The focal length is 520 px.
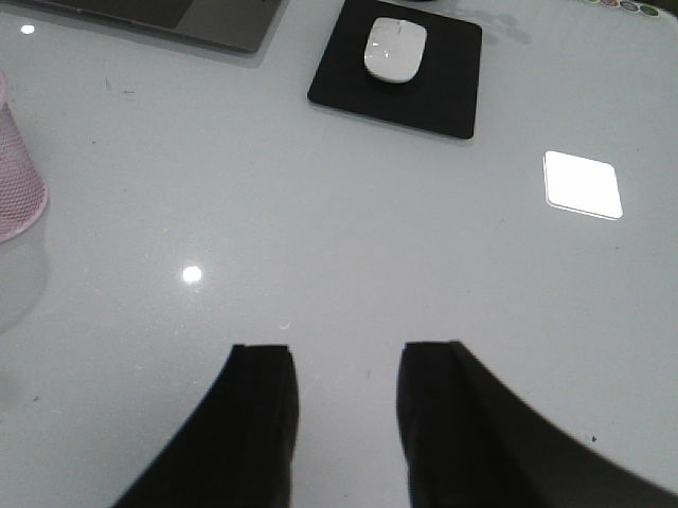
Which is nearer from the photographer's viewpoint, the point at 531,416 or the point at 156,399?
the point at 531,416

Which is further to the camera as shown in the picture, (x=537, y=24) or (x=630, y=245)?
(x=537, y=24)

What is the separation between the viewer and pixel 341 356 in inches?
13.73

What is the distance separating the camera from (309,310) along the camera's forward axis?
1.201 feet

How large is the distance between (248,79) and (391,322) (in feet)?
0.929

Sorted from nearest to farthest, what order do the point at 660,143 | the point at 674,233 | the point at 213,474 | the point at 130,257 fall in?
1. the point at 213,474
2. the point at 130,257
3. the point at 674,233
4. the point at 660,143

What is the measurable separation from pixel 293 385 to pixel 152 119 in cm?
40.9

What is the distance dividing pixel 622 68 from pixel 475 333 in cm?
42.5

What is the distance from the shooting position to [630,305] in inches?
16.01

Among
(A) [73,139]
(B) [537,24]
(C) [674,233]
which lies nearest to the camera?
(A) [73,139]

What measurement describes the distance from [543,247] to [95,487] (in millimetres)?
358

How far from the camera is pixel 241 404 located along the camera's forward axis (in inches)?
3.33

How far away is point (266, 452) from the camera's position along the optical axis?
0.073 meters

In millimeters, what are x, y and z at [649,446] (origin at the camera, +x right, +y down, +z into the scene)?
(204, 132, 341)

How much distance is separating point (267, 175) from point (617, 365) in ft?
0.987

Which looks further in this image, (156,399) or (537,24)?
(537,24)

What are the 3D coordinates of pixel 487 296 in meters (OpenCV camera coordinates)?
(0.114, 0.041, 0.393)

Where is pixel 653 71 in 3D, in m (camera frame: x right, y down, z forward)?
(0.370, -0.199, 0.613)

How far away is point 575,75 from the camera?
587mm

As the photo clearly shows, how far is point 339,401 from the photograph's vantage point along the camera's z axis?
13.00 inches

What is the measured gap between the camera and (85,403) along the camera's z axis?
0.310 m

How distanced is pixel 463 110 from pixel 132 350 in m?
0.375

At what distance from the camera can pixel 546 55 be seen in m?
0.603
